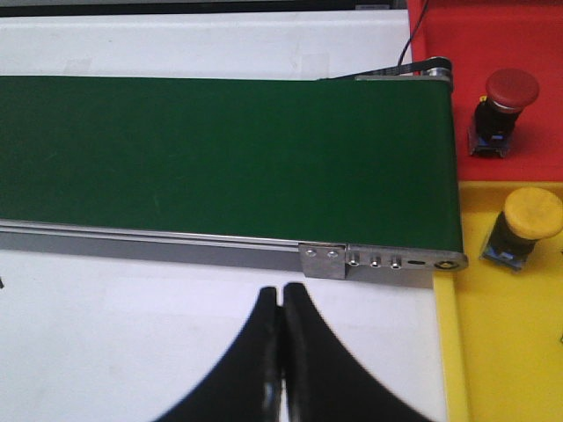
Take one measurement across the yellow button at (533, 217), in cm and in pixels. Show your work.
Actual span ≈ 3.7 cm
Edges: (533, 187), (533, 239)
Span in pixels = 239 - 187 = 52 px
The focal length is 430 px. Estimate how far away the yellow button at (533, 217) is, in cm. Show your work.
Depth = focal length × actual span / span in pixels = 430 × 3.7 / 52 = 30.6 cm
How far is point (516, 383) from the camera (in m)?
0.313
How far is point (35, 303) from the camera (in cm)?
38.8
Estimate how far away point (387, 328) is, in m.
0.344
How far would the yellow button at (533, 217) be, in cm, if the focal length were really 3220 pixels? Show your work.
Depth = focal length × actual span / span in pixels = 3220 × 3.7 / 52 = 229.1 cm
